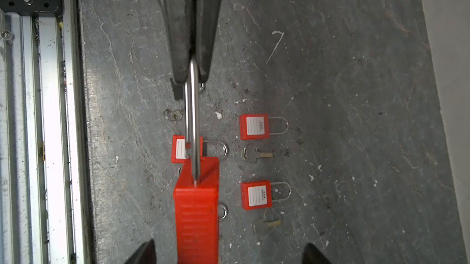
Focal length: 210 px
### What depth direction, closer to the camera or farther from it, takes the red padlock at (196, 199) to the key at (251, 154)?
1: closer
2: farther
2

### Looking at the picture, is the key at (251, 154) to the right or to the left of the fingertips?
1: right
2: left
1

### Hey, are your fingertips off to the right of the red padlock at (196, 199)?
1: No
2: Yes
2

